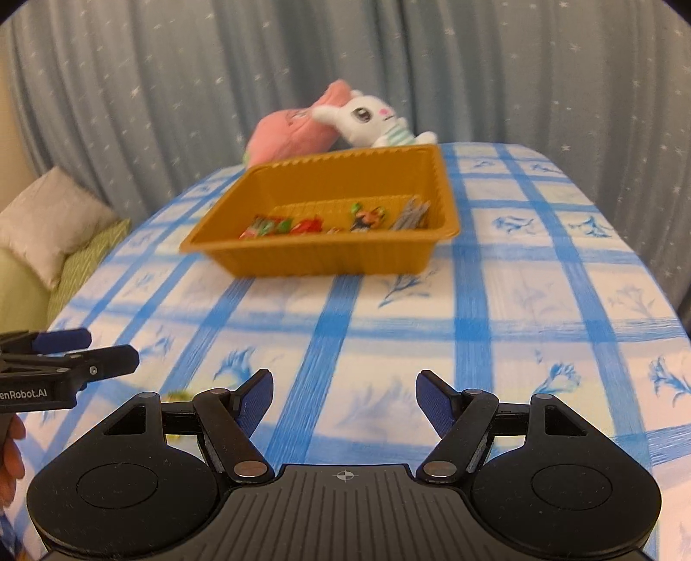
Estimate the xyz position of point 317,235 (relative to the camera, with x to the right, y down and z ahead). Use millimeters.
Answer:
(-23, -52, 264)

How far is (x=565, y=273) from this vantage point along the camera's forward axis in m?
0.260

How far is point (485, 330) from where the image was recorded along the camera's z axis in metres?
0.232

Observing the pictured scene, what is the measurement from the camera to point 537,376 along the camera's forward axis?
191mm

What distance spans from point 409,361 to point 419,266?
0.326 ft

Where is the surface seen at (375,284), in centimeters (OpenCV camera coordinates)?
(2.8, -1.3, 29.8)

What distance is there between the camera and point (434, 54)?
0.517 m

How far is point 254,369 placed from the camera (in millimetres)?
244

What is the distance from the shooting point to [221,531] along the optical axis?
0.126 ft

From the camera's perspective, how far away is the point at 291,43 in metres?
0.591

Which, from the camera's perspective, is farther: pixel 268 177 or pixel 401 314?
pixel 268 177

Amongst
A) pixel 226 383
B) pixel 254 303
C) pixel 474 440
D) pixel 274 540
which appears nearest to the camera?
pixel 274 540

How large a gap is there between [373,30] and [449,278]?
56.9 centimetres

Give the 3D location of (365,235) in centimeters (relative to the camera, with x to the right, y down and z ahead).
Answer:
(1.6, -5.0, 25.2)

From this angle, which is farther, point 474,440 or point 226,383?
point 226,383

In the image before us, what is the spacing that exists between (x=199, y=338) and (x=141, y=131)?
861 millimetres

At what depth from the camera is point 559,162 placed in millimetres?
609

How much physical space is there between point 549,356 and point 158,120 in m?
1.049

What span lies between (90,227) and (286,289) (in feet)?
3.518

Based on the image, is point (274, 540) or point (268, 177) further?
point (268, 177)

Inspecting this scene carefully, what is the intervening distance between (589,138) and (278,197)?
2.336ft

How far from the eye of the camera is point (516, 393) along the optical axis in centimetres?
18.6

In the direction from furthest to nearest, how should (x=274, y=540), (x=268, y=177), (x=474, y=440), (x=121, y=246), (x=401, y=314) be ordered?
(x=121, y=246) → (x=268, y=177) → (x=401, y=314) → (x=474, y=440) → (x=274, y=540)
